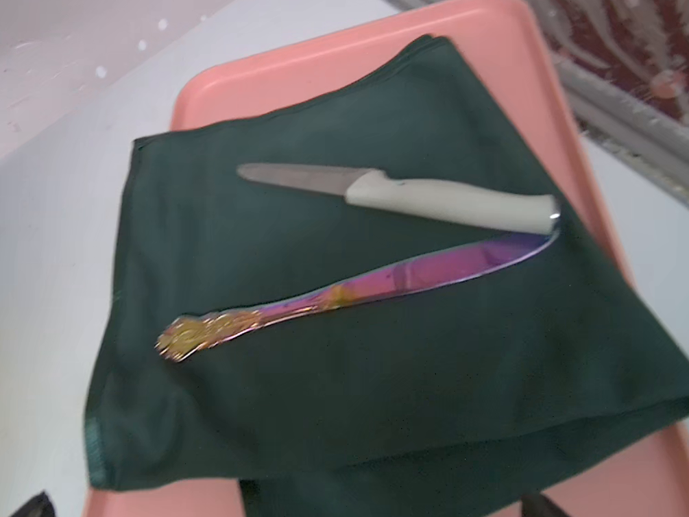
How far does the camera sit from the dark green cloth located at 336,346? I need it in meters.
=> 0.240 m
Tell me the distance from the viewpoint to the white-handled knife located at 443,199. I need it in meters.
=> 0.260 m
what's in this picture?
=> two knives, one with a white handle and one shiny and iridescent with an ornate handle, are lying on a dark green cloth on a pink tray.
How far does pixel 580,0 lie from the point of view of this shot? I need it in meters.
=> 0.349 m
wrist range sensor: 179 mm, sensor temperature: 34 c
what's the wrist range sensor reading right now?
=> 179 mm
